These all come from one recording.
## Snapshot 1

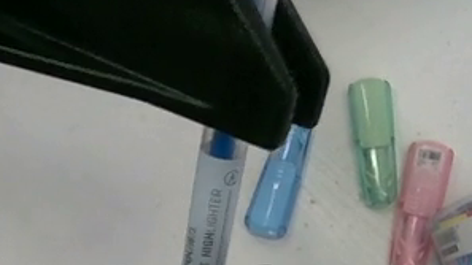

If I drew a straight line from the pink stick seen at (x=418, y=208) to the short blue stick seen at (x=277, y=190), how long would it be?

8.5 cm.

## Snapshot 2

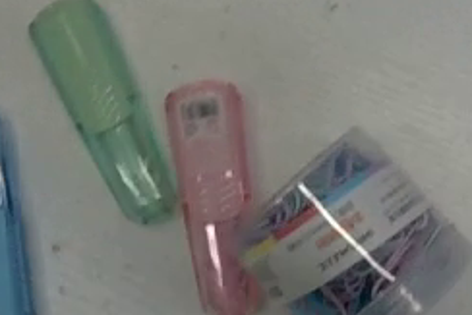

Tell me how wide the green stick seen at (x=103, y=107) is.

2.6 cm.

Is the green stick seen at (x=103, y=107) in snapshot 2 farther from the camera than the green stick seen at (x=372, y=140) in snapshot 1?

No.

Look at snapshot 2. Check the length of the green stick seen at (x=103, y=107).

8.5 cm.

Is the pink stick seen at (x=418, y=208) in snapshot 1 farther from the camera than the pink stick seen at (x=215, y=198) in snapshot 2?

Yes.

